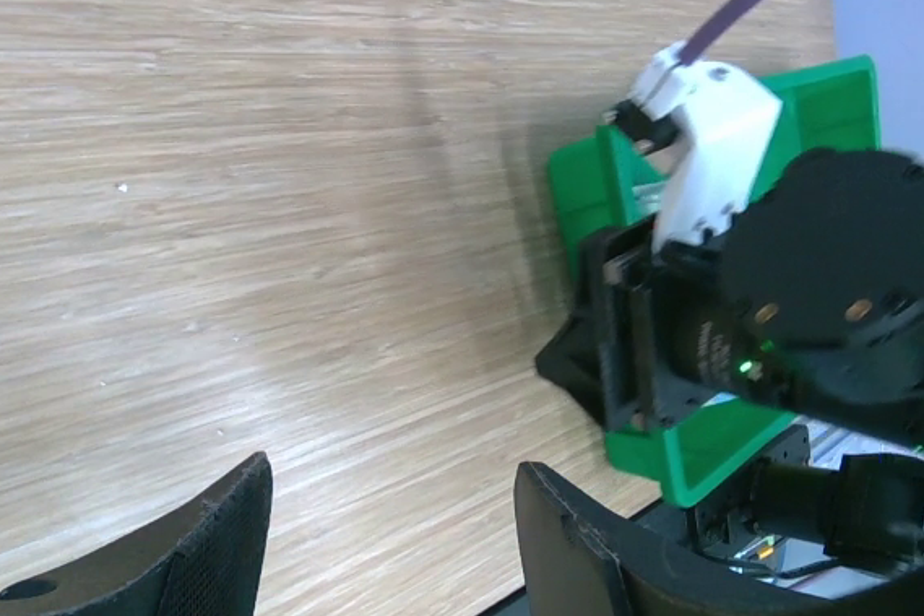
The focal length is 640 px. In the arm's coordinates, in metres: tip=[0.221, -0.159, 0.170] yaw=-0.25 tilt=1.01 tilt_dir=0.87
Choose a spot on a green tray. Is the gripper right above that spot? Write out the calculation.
Green tray: at (596, 174)
Spot straight below the gripper: (195, 427)
Offset right in the image ≈ 0.214 m
Offset up in the image ≈ 0.138 m
Image right, in the arm's axes = (cos(yaw), sin(yaw)) = (cos(-0.25), sin(-0.25)) = (0.969, -0.247)
Image up, in the arm's axes = (-sin(yaw), cos(yaw)) = (0.247, 0.969)
Move = offset right × image right + offset up × image up = 0.214 × (0.969, -0.247) + 0.138 × (0.247, 0.969) = (0.241, 0.081) m
Target = tip + move = (0.221, -0.159) + (0.241, 0.081) = (0.462, -0.078) m
Distance to move = √(0.241² + 0.081²) = 0.254 m
Lined up (within 0.02 m)? 0.254 ≥ 0.02, so no
